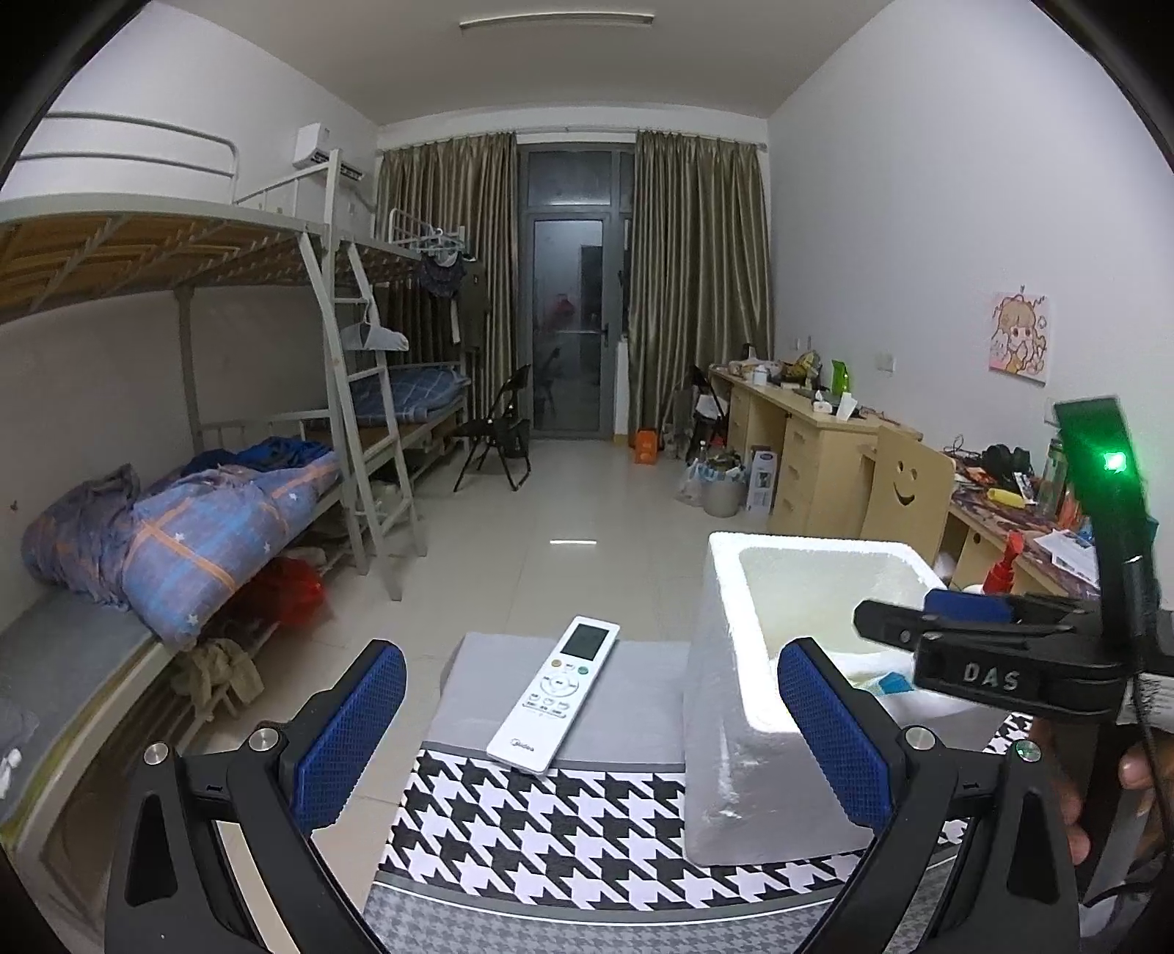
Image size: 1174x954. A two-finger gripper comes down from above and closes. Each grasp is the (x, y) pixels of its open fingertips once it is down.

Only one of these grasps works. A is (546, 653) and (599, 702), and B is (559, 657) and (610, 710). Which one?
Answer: A

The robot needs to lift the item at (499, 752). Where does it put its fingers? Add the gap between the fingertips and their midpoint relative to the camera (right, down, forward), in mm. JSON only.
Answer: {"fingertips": [[526, 680], [600, 702]], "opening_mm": 71, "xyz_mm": [-25, 160, 379]}

